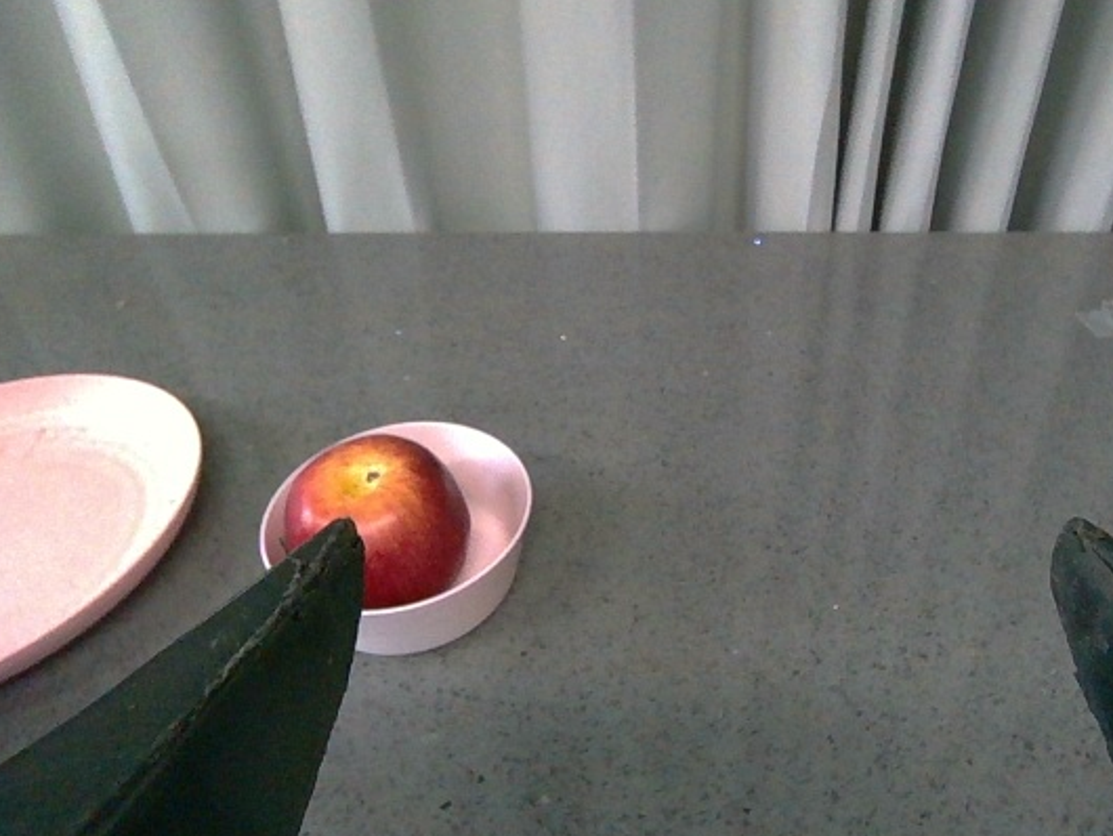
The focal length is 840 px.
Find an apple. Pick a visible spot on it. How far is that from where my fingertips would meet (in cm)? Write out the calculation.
Where the fingertips would meet: pixel (704, 544), depth ≈ 10.0 cm
Apple: pixel (383, 482), depth ≈ 35.3 cm
Forward = object depth - fingertip depth = 35.3 - 10.0 = 25.3 cm
Right of the fingertips ≈ -11.6 cm
Down from the fingertips ≈ 3.1 cm
Total distance = sqrt(forward^2 + right^2 + down^2) = sqrt(25.3^2 + (-11.6)^2 + 3.1^2) = 28.0 cm
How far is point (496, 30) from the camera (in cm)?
66.0
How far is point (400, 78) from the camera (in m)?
0.67
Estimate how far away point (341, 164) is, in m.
0.70
